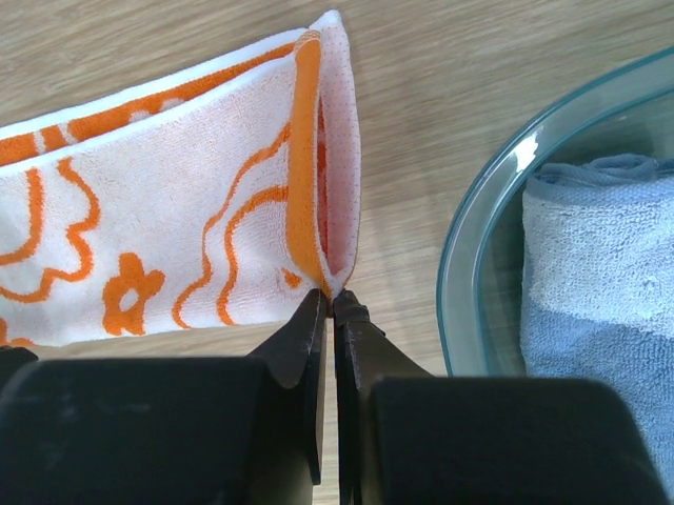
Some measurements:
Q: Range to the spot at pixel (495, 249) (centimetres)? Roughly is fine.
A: Approximately 22 centimetres.
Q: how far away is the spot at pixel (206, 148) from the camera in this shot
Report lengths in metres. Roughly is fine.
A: Approximately 0.21 metres.
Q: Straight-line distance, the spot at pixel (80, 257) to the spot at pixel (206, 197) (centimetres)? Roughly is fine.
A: Approximately 9 centimetres.
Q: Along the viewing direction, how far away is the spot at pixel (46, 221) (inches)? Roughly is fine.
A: Estimated at 9 inches.
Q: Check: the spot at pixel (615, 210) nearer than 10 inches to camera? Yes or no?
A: yes
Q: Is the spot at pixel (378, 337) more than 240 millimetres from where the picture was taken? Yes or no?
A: no
